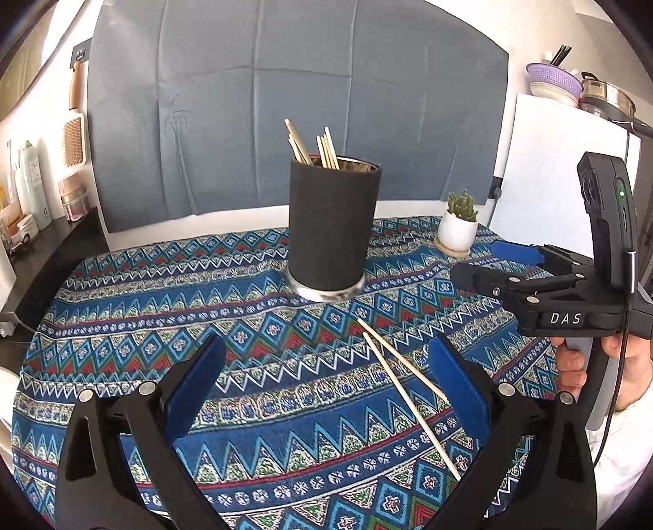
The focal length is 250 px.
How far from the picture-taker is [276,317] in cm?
27.6

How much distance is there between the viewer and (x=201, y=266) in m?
0.35

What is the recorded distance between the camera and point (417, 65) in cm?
43.3

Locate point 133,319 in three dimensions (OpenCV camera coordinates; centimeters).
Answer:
(-24.2, 6.6, 24.2)

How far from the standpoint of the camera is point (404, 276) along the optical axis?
372mm

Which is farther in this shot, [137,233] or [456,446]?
[137,233]

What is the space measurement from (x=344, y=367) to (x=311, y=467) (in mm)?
106

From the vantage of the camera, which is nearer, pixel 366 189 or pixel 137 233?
pixel 366 189

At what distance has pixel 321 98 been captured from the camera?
0.43 meters

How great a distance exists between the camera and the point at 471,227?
406mm

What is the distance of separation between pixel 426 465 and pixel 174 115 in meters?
0.63

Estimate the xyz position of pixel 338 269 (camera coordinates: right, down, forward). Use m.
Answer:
(0.015, 0.004, 0.299)

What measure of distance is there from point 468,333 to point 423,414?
0.442ft

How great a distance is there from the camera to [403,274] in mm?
374

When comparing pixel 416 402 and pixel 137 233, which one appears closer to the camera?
pixel 416 402

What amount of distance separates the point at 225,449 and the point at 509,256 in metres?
0.31

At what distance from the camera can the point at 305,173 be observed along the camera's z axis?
0.797 feet

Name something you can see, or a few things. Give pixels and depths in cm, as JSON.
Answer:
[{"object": "patterned tablecloth", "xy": [163, 293], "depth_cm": 29.0}, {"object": "black cylindrical holder", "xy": [333, 228], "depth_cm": 26.7}]
